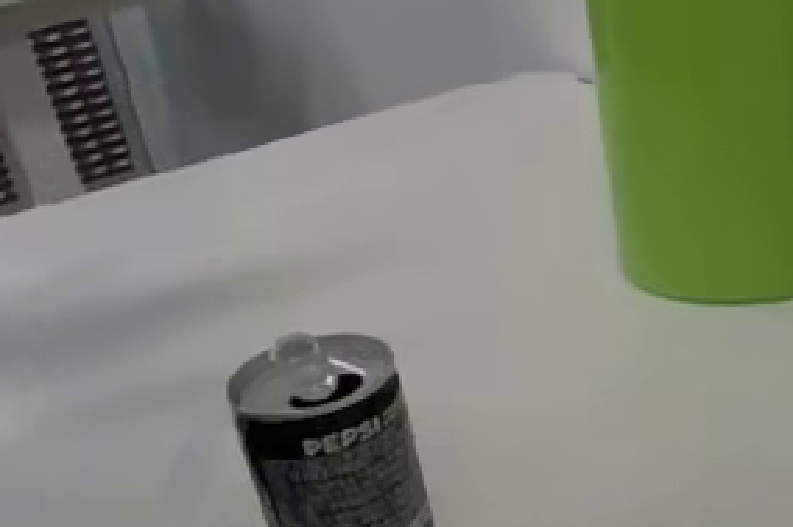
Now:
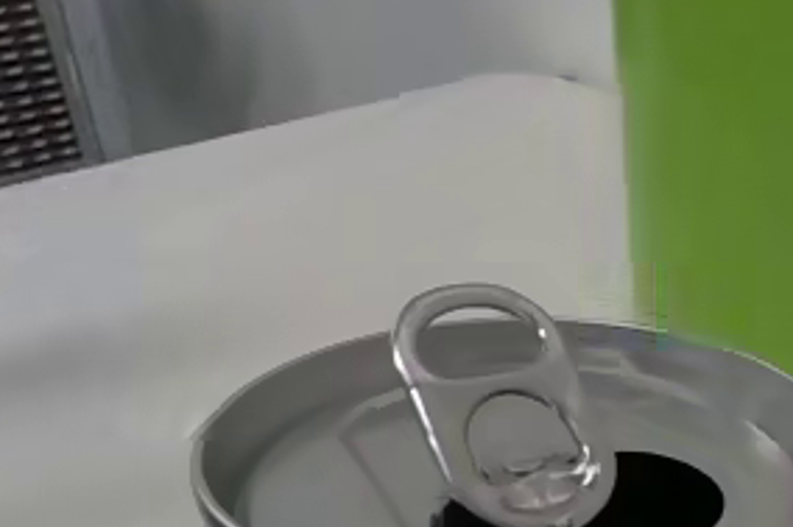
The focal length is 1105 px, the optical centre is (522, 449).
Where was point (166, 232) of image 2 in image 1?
[268, 207]
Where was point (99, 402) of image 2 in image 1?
[246, 316]
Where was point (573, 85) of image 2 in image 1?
[579, 81]
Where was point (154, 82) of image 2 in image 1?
[206, 95]
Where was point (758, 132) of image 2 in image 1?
[682, 105]
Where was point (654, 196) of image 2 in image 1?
[622, 152]
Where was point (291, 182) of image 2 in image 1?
[359, 166]
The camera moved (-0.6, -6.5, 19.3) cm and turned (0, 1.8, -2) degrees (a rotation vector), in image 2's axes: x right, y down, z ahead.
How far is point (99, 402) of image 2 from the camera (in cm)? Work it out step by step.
Match in image 1: (246, 316)
Lens distortion: small
Without the rotation = (246, 316) rotated by (0, -1.8, 2) degrees = (214, 305)
Shift in x = 214 - 99 = 115 px
Pixels from centre = 214 - 522 = -308 px
Depth = (focal length * move right - pixels from centre * move ahead) / shift = (1105 * (-0.6) - (-308) * 19.3) / 115 = (-663 - (-5944.4)) / 115 = 5281.4 / 115 = 45.9 cm
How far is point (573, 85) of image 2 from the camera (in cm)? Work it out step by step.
Match in image 1: (579, 81)
Lens distortion: small
Without the rotation = (579, 81) rotated by (0, -1.8, 2) degrees = (557, 83)
Shift in x = 557 - 573 = -16 px
Pixels from centre = 557 - 522 = 35 px
Depth = (focal length * move right - pixels from centre * move ahead) / shift = (1105 * (-0.6) - 35 * 19.3) / (-16) = (-663 - 675.5) / (-16) = -1338.5 / (-16) = 83.7 cm
